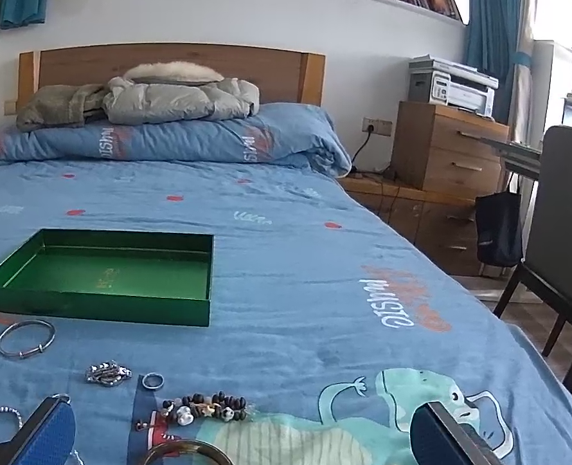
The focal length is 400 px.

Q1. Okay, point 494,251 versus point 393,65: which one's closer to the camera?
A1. Point 494,251

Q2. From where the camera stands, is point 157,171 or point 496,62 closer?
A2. Point 157,171

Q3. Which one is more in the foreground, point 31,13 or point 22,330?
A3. Point 22,330

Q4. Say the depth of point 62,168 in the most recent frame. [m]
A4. 1.22 m

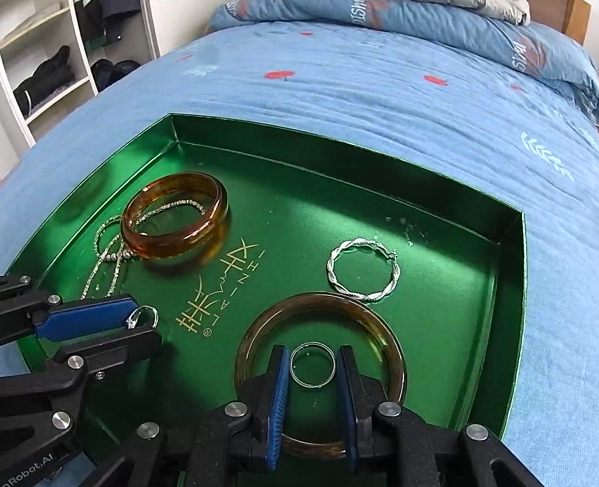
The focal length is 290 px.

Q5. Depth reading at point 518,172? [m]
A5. 0.23 m

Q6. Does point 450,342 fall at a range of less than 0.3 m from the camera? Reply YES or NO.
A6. YES

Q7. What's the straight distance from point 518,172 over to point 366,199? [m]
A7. 0.19 m

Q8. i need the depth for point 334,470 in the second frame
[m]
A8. 0.09 m

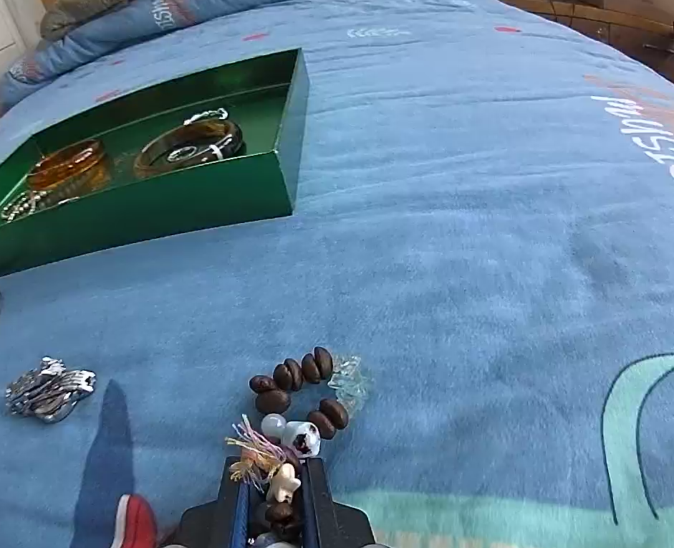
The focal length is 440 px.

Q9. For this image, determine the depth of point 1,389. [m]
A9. 0.16 m

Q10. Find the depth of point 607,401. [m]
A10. 0.12 m

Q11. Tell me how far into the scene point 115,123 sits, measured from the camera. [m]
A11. 0.38 m

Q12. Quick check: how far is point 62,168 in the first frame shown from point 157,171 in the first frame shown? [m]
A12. 0.36 m

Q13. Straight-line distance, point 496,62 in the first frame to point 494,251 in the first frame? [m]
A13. 1.13 m

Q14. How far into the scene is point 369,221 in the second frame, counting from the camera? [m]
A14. 0.18 m

